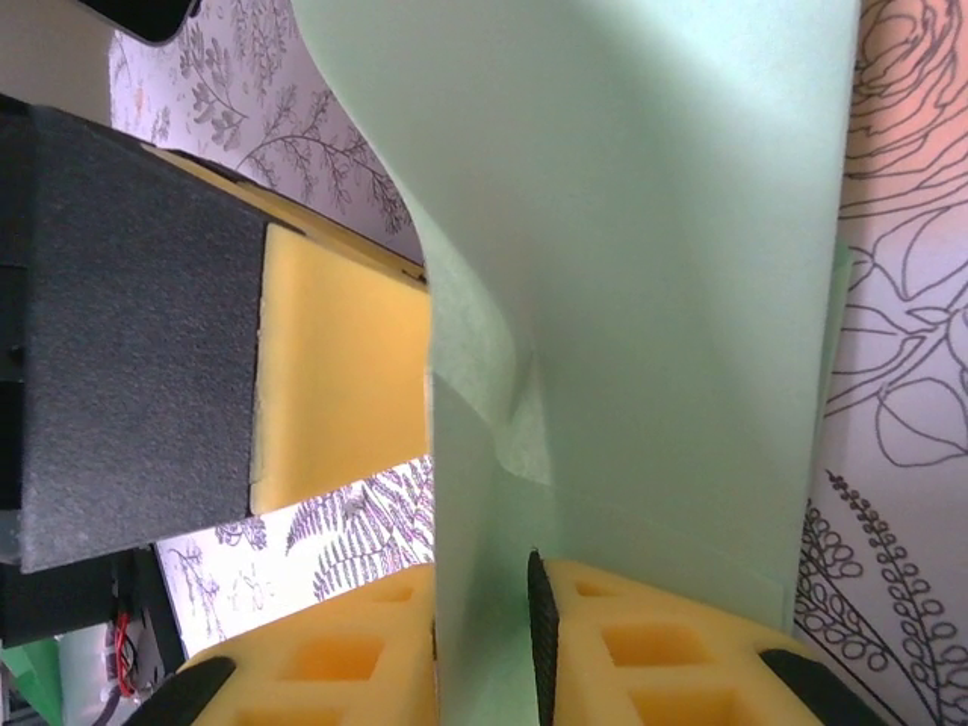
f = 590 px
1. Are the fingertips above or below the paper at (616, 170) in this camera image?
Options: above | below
below
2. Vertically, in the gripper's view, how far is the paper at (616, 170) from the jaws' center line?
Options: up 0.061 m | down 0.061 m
up 0.061 m
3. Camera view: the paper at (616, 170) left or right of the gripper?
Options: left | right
right
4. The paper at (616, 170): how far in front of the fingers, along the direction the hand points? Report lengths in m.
0.018 m
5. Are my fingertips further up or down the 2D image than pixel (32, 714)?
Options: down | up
up
